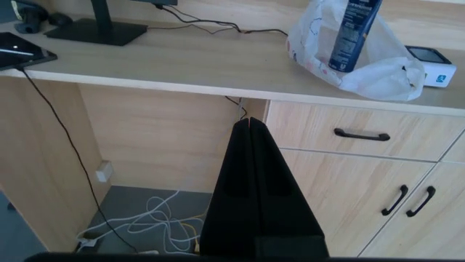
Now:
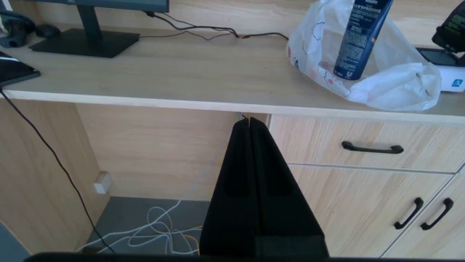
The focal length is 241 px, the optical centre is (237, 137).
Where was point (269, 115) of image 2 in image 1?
[268, 101]
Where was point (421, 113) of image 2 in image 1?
[406, 103]
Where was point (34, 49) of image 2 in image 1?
[49, 35]
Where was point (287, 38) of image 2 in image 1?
[286, 35]
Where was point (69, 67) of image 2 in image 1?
[83, 52]
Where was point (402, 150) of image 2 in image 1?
[388, 138]
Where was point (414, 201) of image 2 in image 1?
[400, 189]
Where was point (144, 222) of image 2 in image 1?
[143, 210]
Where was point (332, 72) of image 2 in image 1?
[327, 64]
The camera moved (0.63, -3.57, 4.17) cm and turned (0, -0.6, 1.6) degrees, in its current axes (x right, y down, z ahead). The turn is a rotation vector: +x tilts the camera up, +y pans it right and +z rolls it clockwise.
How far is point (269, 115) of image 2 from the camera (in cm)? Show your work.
In image 1: (268, 101)
Lens distortion: small
Corrected for the turn = (268, 101) rotated by (0, 0.6, -1.6) degrees = (270, 100)
Shift in y = 100 - 115 = -15 px
Pixels from centre = 100 - 137 = -37 px
Depth = (focal length * move down - pixels from centre * move ahead) / shift = (241 * (-3.57) - (-37) * 4.17) / (-15) = (-860.37 - (-154.29)) / (-15) = -706.08 / (-15) = 47.1 cm
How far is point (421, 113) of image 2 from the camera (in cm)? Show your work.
In image 1: (406, 103)
Lens distortion: small
Corrected for the turn = (406, 103) rotated by (0, 0.6, -1.6) degrees = (409, 98)
Shift in y = 98 - 113 = -15 px
Pixels from centre = 98 - 137 = -39 px
Depth = (focal length * move down - pixels from centre * move ahead) / shift = (241 * (-3.57) - (-39) * 4.17) / (-15) = (-860.37 - (-162.63)) / (-15) = -697.74 / (-15) = 46.5 cm
